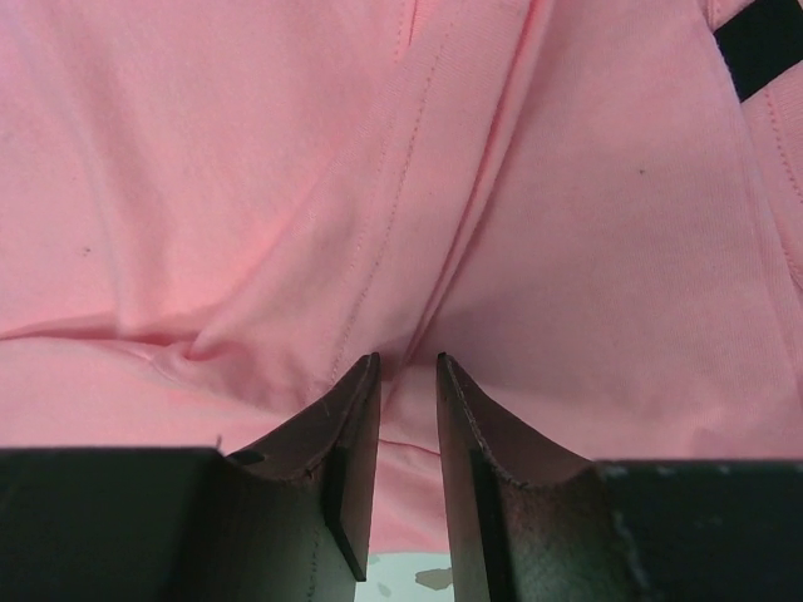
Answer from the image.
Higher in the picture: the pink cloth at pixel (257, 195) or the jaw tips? the pink cloth at pixel (257, 195)
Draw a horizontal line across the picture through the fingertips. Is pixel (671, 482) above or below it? below
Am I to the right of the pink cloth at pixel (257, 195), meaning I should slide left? yep
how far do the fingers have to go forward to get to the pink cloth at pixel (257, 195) 37 mm
